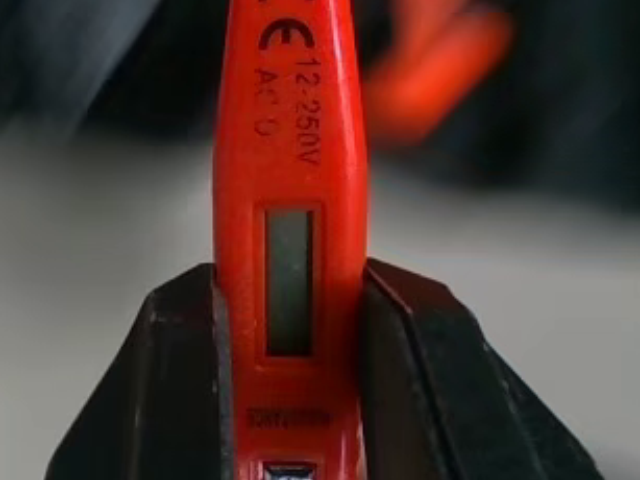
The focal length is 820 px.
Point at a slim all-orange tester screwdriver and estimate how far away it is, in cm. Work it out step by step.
Position in the image: (288, 178)
Edges: (215, 184), (365, 184)
Apparent size = 365 − 215 = 150 px
Physical size ≈ 1.6 cm
Distance from the camera = focal length × physical size ÷ apparent size = 820 × 1.6 ÷ 150 = 8.7 cm
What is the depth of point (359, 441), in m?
0.097
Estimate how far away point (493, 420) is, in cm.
6.7
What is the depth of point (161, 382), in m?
0.074
